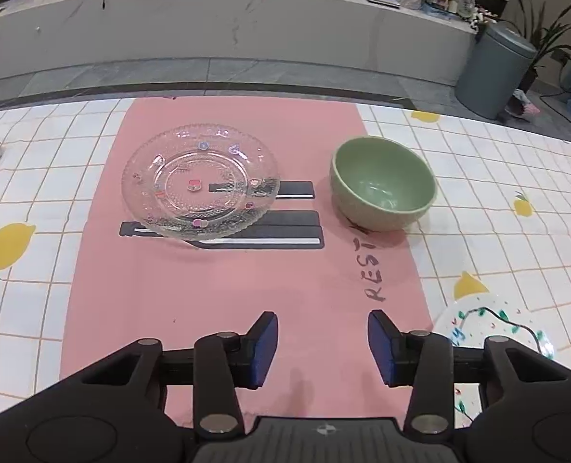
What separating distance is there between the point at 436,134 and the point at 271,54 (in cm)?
106.4

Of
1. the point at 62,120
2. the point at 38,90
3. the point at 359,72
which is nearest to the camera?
the point at 62,120

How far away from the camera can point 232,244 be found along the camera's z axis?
0.299 metres

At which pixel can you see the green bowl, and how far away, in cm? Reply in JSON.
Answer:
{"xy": [383, 188], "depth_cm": 34.7}

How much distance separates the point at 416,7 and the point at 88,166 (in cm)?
148.5

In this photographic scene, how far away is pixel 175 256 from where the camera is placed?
28.5 cm

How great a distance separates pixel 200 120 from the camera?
40.2 centimetres

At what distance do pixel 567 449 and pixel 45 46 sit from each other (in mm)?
1661

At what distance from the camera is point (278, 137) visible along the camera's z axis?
1.304 ft

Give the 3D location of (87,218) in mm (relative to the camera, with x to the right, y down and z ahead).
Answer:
(-182, -12, 294)

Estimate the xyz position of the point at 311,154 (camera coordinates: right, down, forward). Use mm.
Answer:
(28, -84, 387)

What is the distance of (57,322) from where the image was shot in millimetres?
234

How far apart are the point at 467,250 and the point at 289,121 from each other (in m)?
0.252

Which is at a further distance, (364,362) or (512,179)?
(512,179)

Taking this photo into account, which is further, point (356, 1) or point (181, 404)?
point (356, 1)

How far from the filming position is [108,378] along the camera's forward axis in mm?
79

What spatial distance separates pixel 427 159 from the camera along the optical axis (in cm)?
41.6

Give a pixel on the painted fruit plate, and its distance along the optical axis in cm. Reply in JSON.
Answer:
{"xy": [496, 321], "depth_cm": 27.6}

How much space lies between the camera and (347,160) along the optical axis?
32.7cm

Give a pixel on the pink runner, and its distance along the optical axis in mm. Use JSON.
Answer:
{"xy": [227, 287], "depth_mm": 275}

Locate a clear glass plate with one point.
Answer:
(201, 181)
